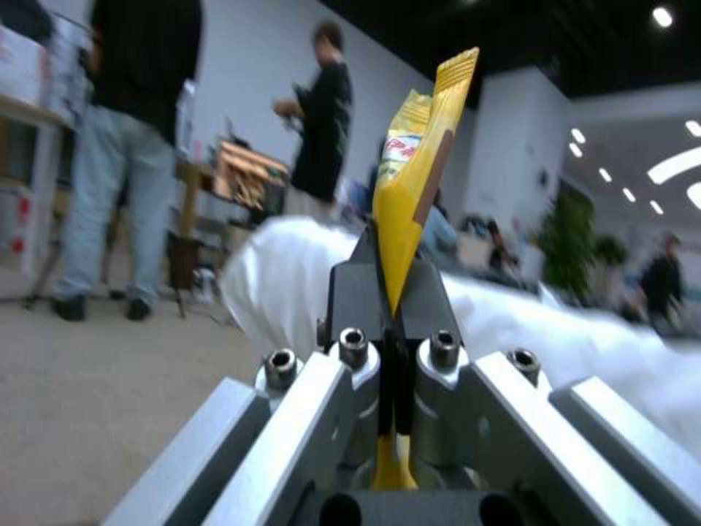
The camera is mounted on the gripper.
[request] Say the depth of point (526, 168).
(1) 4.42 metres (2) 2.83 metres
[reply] 1
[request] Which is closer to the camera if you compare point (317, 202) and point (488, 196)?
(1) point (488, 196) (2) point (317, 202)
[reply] 2
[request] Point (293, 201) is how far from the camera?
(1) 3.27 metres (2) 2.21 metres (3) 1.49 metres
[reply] 2
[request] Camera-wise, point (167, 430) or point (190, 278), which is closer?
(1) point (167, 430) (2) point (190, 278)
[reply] 1
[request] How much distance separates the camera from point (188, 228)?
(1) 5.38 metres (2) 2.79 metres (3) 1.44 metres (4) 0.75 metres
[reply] 2
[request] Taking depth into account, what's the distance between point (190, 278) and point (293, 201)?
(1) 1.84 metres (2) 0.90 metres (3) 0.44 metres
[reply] 2
